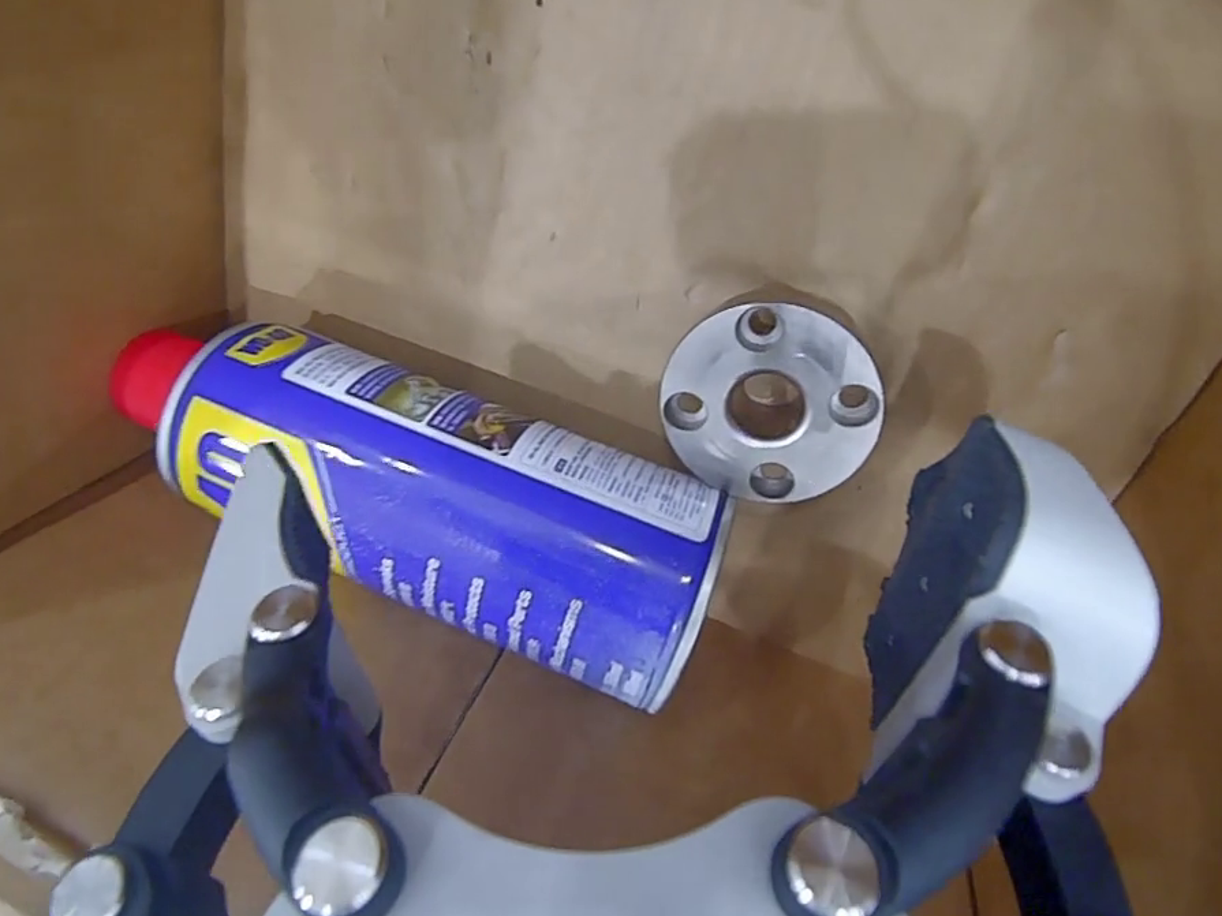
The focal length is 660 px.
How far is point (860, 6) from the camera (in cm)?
14.3
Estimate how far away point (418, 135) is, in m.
0.187
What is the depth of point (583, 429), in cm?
21.4
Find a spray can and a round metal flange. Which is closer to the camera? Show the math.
Spray can: at (568, 552), depth ≈ 16.3 cm
Round metal flange: at (769, 402), depth ≈ 18.6 cm
Comparison: 16.3 < 18.6
Closer: spray can
